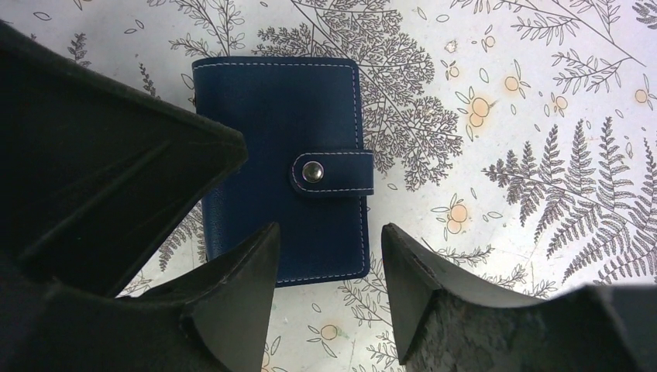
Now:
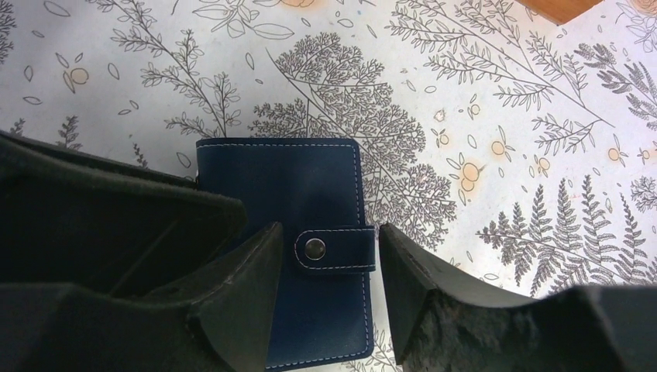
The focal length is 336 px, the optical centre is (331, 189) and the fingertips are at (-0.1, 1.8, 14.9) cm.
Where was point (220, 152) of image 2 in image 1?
[215, 72]
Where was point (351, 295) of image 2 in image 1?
[348, 218]
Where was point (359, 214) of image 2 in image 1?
[357, 138]
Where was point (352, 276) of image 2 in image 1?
[350, 199]
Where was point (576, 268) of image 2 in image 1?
[586, 213]
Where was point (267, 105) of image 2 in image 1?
[272, 28]
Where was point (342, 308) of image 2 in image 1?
[339, 230]
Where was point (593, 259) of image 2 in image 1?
[606, 204]
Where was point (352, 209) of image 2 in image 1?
[350, 134]
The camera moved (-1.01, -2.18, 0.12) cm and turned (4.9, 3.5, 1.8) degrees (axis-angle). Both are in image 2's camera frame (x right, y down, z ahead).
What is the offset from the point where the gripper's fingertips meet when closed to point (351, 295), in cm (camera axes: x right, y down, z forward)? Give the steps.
Same point in image 1: (348, 218)
Lens distortion: small
Corrected for the turn = (348, 218) rotated by (-4.9, -3.5, -1.8) degrees = (329, 247)
Shift in y = 247 - 295 = -48 px
Pixels from centre = 247 - 189 = 58 px
Depth = (focal length × move down - pixels from centre × move ahead) / shift = (336 × (-2.18) - 58 × 0.12) / (-48) = (-732.48 - 6.96) / (-48) = -739.44 / (-48) = 15.4 cm
Right of the camera = (x - centre x) × depth / focal length = (351 - 331) × 15.4 / 336 = 0.9 cm
Down from the camera = (y - centre y) × depth / focal length = (295 - 189) × 15.4 / 336 = 4.9 cm
From the fingertips = (right, down, depth) - fingertips = (0.9, 4.9, 15.4) - (-0.1, 1.8, 14.9) = (1.0, 3.1, 0.5) cm
Between the fingers? no
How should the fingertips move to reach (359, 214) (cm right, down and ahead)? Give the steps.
Same point in image 1: (357, 138)
Lens distortion: small
Corrected for the turn = (357, 138) rotated by (-4.9, -3.5, -1.8) degrees = (335, 167)
Shift in y = 167 - 214 = -47 px
Pixels from centre = 167 - 189 = -22 px
Depth = (focal length × move down - pixels from centre × move ahead) / shift = (336 × (-2.18) - (-22) × 0.12) / (-47) = (-732.48 - (-2.64)) / (-47) = -729.84 / (-47) = 15.5 cm
Right of the camera = (x - centre x) × depth / focal length = (359 - 331) × 15.5 / 336 = 1.3 cm
Down from the camera = (y - centre y) × depth / focal length = (214 - 189) × 15.5 / 336 = 1.2 cm
From the fingertips = (right, down, depth) - fingertips = (1.3, 1.2, 15.5) - (-0.1, 1.8, 14.9) = (1.4, -0.6, 0.6) cm
Between the fingers? maybe
